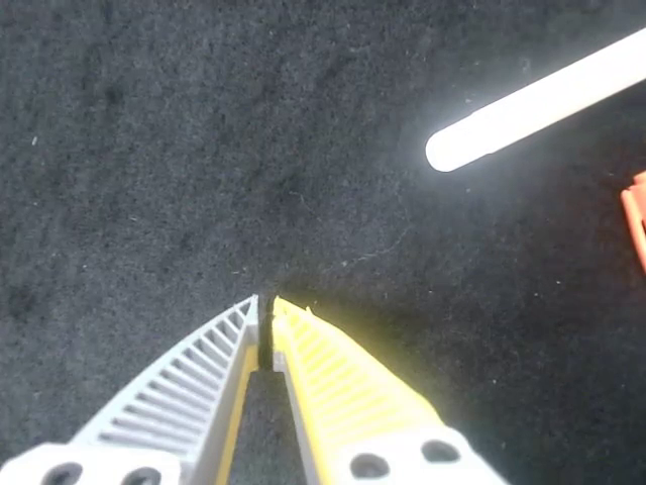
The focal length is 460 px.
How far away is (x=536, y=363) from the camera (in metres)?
0.139

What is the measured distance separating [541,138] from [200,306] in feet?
0.394

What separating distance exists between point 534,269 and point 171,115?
4.96 inches

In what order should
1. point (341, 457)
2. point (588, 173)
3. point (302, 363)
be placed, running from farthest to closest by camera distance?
point (588, 173) > point (302, 363) > point (341, 457)

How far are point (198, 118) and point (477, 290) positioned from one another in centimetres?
10.5

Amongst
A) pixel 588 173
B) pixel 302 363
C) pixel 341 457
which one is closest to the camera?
pixel 341 457

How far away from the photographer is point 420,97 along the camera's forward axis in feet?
0.477

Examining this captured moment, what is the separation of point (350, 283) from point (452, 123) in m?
0.059

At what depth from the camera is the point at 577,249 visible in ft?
0.456

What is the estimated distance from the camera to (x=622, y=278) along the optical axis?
0.451ft

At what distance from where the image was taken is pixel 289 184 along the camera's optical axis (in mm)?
149

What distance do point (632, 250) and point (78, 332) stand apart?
0.582ft

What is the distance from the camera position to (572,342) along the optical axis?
0.453 feet

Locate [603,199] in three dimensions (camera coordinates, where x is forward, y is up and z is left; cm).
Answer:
(13.9, 1.1, -8.8)

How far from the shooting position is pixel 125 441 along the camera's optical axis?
8.0 centimetres

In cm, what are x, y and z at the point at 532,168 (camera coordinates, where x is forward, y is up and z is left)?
(14.2, 2.1, -6.8)

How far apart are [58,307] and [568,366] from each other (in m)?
0.164

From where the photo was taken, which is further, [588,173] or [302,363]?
[588,173]

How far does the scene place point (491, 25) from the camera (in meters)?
0.145

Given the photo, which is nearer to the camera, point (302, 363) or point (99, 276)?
point (302, 363)

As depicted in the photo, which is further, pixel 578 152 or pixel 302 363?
pixel 578 152

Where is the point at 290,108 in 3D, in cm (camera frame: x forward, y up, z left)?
(15.0, 4.2, 0.7)

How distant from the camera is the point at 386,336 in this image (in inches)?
5.68
